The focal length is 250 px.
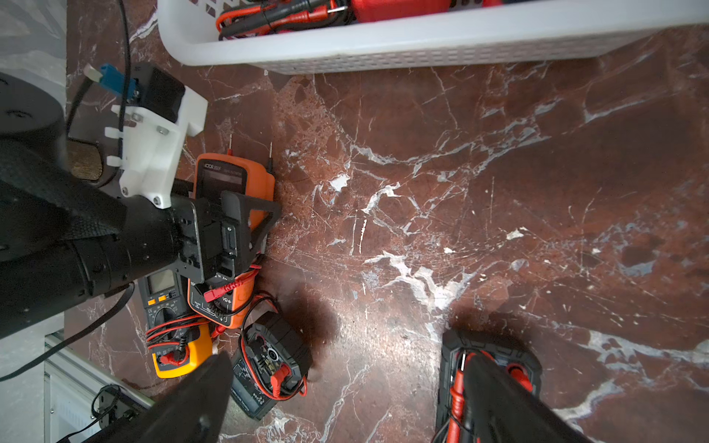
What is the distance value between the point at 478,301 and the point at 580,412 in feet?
0.328

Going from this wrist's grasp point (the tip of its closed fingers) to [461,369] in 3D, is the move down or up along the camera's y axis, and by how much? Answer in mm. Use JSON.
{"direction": "down", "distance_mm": 49}

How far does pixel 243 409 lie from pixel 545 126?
1.252 feet

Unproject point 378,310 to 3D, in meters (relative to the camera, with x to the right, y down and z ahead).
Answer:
(0.032, 0.080, 0.244)

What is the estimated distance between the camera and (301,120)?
0.266m

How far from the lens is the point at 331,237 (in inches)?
10.21

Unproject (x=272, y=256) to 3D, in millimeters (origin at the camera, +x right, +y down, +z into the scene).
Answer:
(-84, 36, 288)

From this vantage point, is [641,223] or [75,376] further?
[75,376]

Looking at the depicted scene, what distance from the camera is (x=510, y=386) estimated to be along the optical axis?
0.074 m

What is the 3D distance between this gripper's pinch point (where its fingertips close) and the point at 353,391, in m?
0.198

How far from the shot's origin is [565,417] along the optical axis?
7.55 inches

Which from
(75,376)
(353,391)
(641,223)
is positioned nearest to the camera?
(641,223)

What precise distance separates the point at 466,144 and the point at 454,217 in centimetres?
5.8

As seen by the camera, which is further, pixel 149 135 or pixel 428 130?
pixel 428 130

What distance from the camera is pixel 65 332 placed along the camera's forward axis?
18.90 inches

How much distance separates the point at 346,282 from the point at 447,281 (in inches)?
3.77

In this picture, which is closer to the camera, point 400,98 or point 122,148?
point 122,148

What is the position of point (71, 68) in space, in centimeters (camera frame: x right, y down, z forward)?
(-47.4, -24.9, 43.0)

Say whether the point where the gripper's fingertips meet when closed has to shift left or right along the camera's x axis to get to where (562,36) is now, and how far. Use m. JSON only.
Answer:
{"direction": "right", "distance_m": 0.090}

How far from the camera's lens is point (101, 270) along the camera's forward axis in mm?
153

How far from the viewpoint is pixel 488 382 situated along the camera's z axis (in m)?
0.081

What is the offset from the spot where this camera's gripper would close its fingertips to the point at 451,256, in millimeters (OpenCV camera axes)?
(91, -23, 122)

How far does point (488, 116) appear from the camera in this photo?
7.97 inches

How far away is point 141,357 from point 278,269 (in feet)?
0.991

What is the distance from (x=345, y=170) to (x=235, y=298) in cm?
16.9

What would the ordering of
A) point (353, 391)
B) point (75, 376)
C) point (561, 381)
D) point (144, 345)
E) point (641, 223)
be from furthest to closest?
point (75, 376) → point (144, 345) → point (353, 391) → point (561, 381) → point (641, 223)

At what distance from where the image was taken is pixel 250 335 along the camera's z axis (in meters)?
0.241
